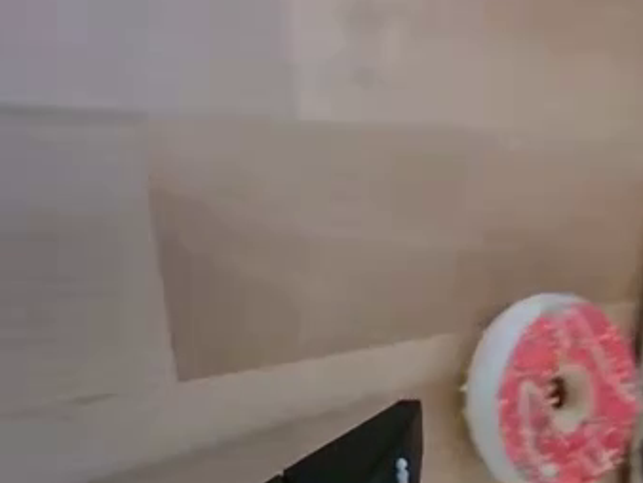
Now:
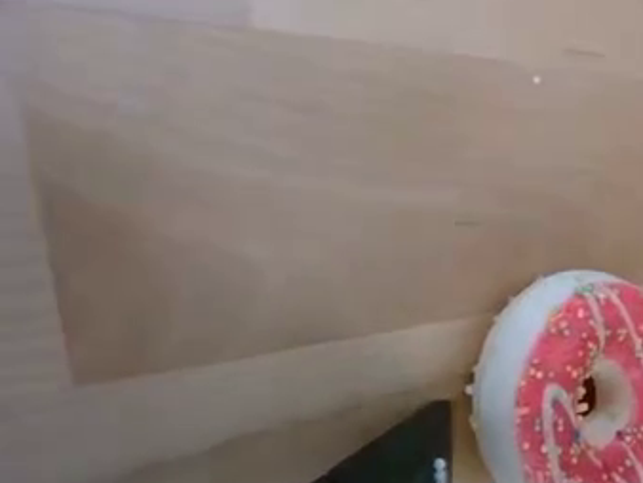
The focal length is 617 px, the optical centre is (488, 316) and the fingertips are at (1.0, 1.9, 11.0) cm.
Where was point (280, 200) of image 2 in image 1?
[317, 245]
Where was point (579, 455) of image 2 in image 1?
[550, 437]
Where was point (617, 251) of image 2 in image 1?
[583, 278]
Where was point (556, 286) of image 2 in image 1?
[530, 306]
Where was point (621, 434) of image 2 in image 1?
[585, 422]
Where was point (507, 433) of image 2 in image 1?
[492, 420]
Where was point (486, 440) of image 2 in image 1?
[475, 426]
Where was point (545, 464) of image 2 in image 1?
[522, 444]
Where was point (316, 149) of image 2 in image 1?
[344, 207]
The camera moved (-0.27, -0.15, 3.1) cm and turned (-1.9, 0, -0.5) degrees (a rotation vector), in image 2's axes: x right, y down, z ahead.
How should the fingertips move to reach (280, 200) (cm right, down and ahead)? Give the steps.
Match in image 1: (317, 245)
Lens distortion: small
Without the rotation = (317, 245) rotated by (1.9, 0, 0.5) degrees = (317, 223)
Parallax in x = 317 - 280 = 37 px
Pixels from centre = 317 - 488 = -171 px
Depth = (focal length * move right - pixels from centre * move ahead) / parallax = (617 * (-0.27) - (-171) * 3.1) / 37 = (-166.59 - (-530.1)) / 37 = 363.51 / 37 = 9.8 cm
Right of the camera = (x - centre x) * depth / focal length = (280 - 488) * 9.8 / 617 = -3.3 cm
Down from the camera = (y - centre y) * depth / focal length = (200 - 316) * 9.8 / 617 = -1.8 cm
Offset = (right, down, depth) - fingertips = (-3.3, -1.8, 9.8) - (1.0, 1.9, 11.0) = (-4.3, -3.7, -1.2) cm
Between the fingers? no
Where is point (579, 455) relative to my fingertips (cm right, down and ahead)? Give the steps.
Match in image 1: (550, 437)
Lens distortion: small
Without the rotation = (550, 437) rotated by (1.9, 0, 0.5) degrees = (549, 416)
Parallax in y = 416 - 455 = -39 px
Pixels from centre = 416 - 316 = 100 px
Depth = (focal length * move down - pixels from centre * move ahead) / parallax = (617 * (-0.15) - 100 * 3.1) / (-39) = (-92.55 - 310) / (-39) = -402.55 / (-39) = 10.3 cm
Right of the camera = (x - centre x) * depth / focal length = (579 - 488) * 10.3 / 617 = 1.5 cm
Down from the camera = (y - centre y) * depth / focal length = (455 - 316) * 10.3 / 617 = 2.3 cm
Offset = (right, down, depth) - fingertips = (1.5, 2.3, 10.3) - (1.0, 1.9, 11.0) = (0.5, 0.4, -0.7) cm
Between the fingers? yes
